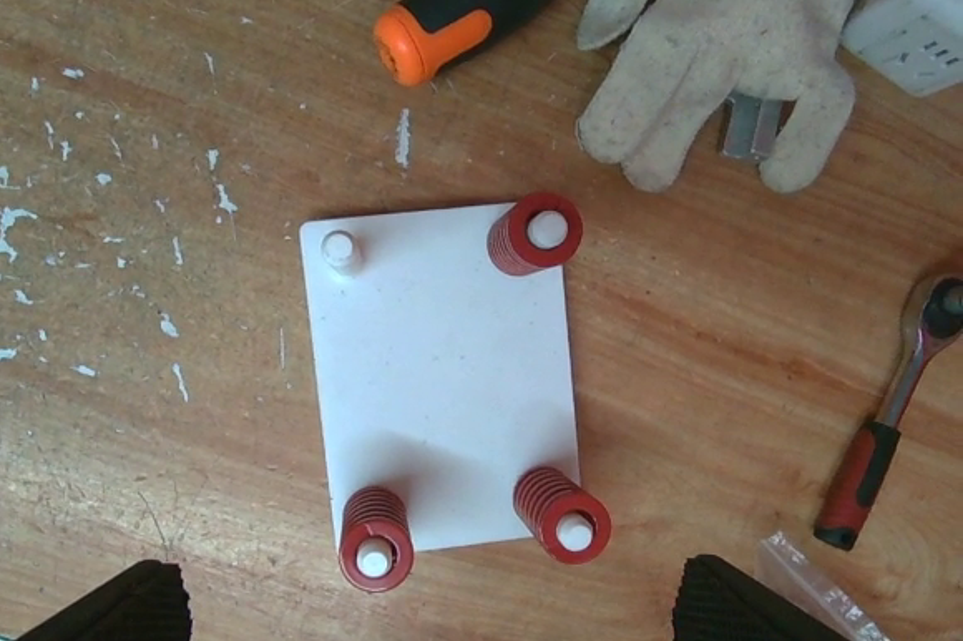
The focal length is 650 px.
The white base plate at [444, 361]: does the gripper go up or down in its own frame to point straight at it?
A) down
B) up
A

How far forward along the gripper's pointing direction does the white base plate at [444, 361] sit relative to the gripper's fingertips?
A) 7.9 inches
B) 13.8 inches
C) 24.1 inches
A

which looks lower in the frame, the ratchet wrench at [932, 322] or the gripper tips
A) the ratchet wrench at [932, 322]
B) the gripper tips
B

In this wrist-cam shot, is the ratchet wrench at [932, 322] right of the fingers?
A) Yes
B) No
A

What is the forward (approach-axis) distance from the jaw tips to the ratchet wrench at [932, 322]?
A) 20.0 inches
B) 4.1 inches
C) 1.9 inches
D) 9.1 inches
D

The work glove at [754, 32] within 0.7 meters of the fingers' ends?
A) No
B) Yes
B

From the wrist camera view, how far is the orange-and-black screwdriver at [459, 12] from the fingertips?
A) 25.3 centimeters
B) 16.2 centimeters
A

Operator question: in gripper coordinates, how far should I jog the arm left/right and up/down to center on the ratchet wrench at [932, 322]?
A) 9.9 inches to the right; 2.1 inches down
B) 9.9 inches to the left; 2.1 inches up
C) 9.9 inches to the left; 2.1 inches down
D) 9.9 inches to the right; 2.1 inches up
A

